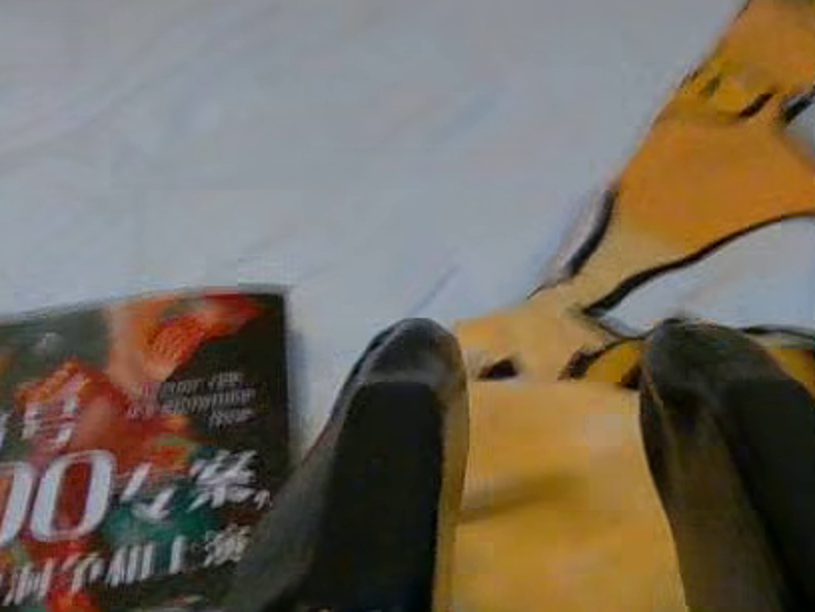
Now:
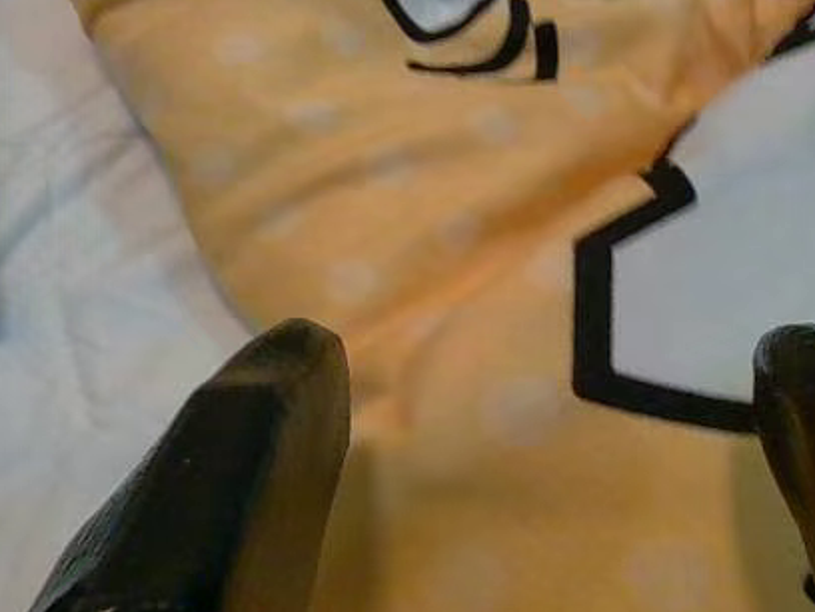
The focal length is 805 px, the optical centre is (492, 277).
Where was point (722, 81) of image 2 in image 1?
out of view
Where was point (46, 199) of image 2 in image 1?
out of view
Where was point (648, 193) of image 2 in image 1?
out of view
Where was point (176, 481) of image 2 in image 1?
on the gripper
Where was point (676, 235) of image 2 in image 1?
out of view
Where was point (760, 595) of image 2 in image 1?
out of view
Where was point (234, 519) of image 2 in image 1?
on the gripper
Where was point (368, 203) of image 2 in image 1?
out of view
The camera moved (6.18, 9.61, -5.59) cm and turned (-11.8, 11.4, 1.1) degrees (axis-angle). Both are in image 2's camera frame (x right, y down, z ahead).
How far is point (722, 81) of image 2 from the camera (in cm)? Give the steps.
In image 1: out of view, so can't triangulate
Estimated depth ≈ 22.0 cm
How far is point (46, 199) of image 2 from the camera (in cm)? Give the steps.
In image 1: out of view, so can't triangulate
Estimated depth ≈ 20.6 cm
